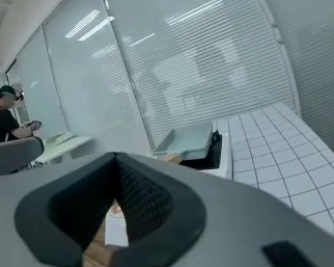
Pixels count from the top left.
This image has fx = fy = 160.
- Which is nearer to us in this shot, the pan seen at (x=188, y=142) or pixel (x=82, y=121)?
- The pan seen at (x=188, y=142)
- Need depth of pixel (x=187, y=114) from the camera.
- 115.3 centimeters
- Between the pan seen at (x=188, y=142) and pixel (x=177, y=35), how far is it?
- 75.2 centimeters
